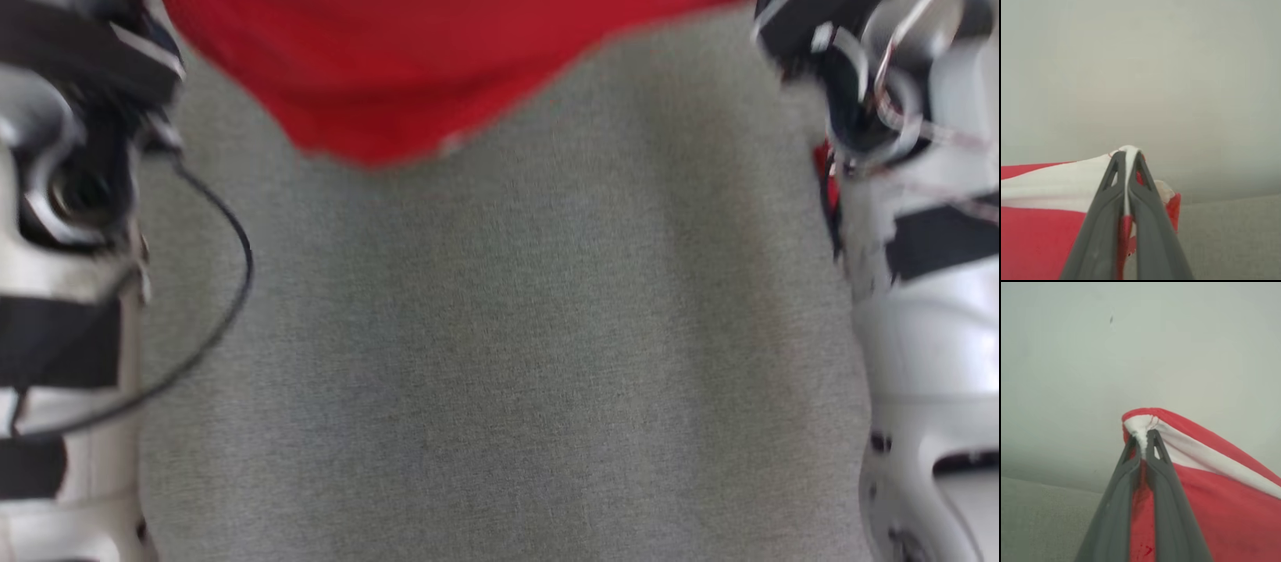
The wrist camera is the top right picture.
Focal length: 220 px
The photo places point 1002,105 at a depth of 16 in.
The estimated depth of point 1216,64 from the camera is 13 in.
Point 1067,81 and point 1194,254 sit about 13 in from each other.
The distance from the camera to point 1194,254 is 11 in.
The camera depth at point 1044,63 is 14 in.
